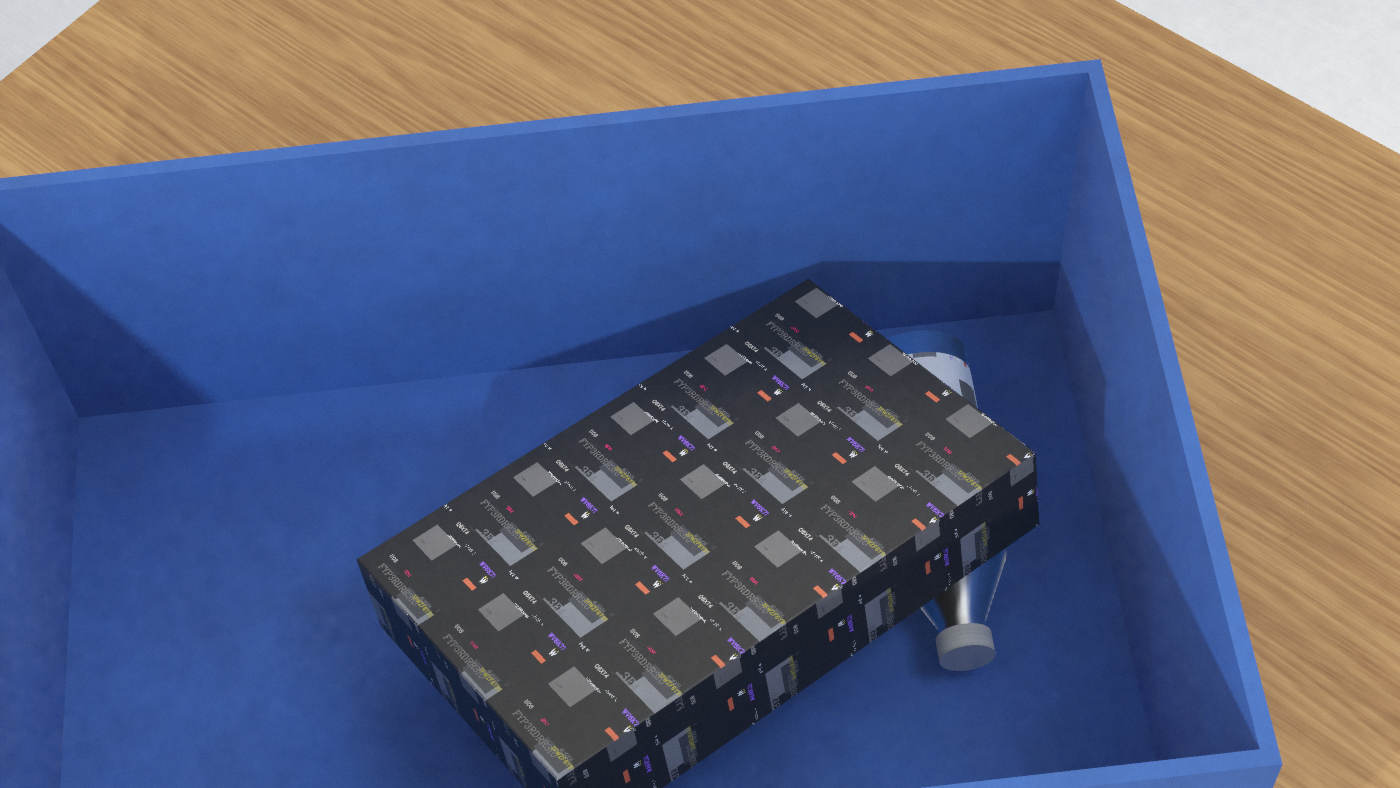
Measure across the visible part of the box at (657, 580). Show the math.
Actual span: about 30.9 cm
Endpoints: (454, 707), (958, 394)
Apparent span = sqrt((958 - 454)^2 + (707 - 394)^2) = 593 px
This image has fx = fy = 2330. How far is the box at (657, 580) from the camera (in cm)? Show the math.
Distance = focal length * actual span / apparent span = 2330 * 30.9 / 593 = 121.4 cm
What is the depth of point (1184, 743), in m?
1.159
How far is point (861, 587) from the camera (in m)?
1.164
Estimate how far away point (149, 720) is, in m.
1.276
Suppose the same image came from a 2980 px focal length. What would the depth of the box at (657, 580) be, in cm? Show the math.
Distance = focal length * actual span / apparent span = 2980 * 30.9 / 593 = 155.3 cm
